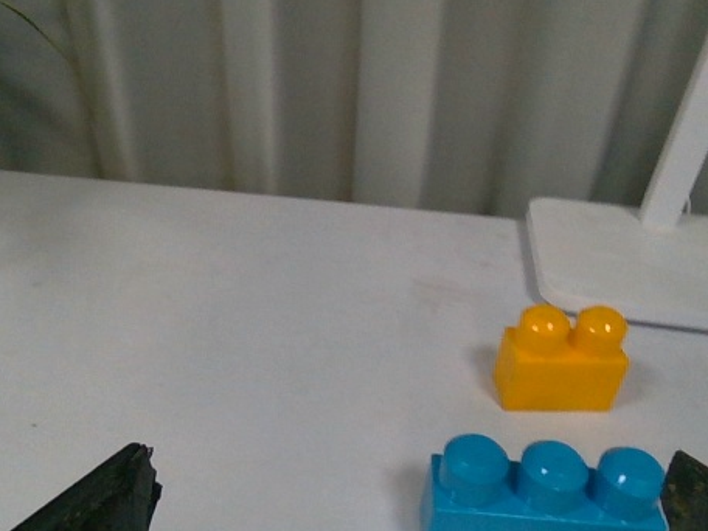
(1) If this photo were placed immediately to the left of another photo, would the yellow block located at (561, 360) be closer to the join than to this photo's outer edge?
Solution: yes
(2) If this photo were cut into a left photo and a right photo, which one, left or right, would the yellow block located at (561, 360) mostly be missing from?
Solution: left
